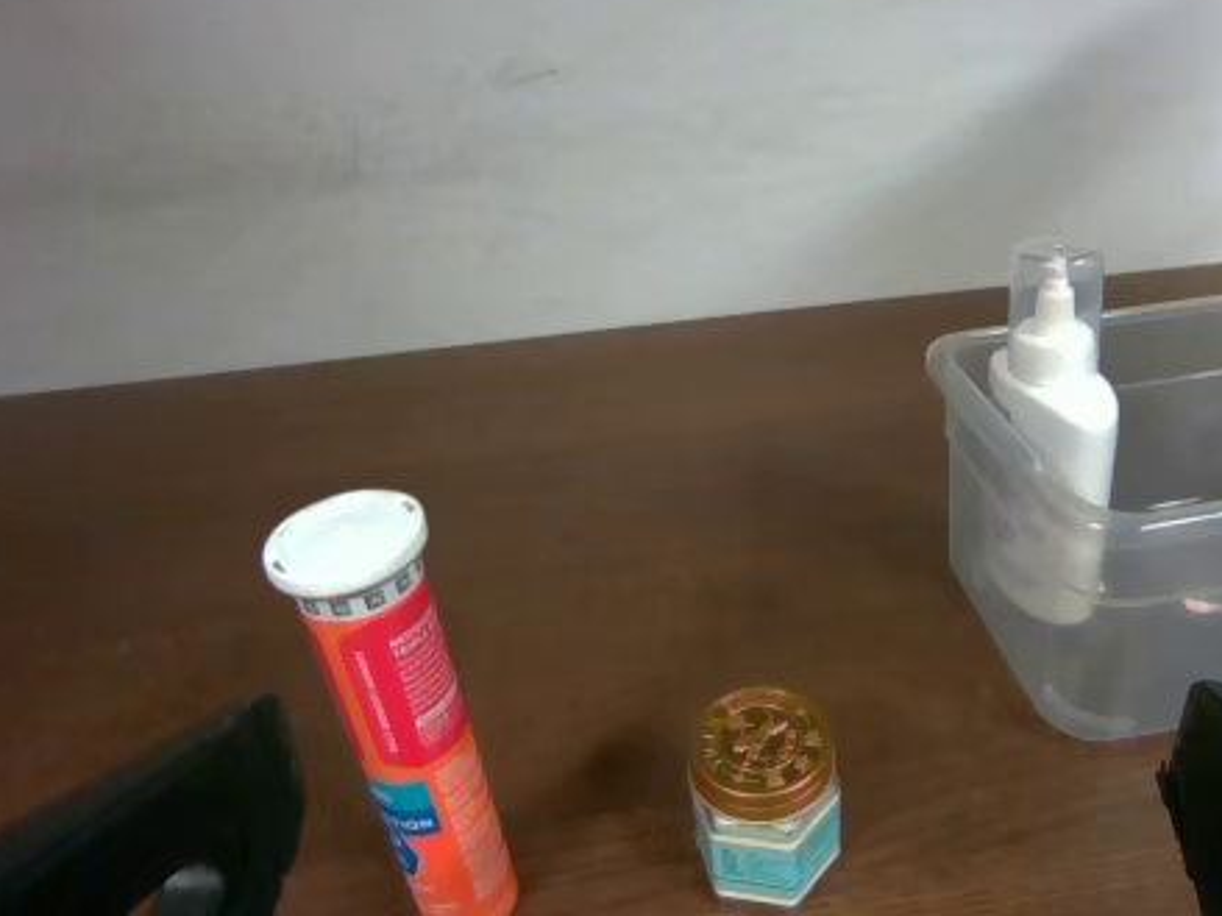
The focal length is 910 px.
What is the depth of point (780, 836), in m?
0.236
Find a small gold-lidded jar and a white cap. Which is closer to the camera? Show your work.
Small gold-lidded jar: at (761, 753), depth ≈ 24.1 cm
White cap: at (346, 541), depth ≈ 19.6 cm
Comparison: 19.6 < 24.1
Closer to the camera: white cap
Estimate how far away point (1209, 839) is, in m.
0.088
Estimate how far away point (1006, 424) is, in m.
0.286
